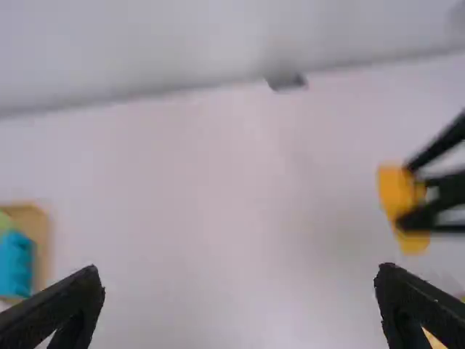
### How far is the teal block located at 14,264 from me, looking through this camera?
0.265 meters

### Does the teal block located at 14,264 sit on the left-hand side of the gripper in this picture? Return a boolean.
True

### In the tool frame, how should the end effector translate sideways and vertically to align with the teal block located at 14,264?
0.212 meters left, 0.118 meters down

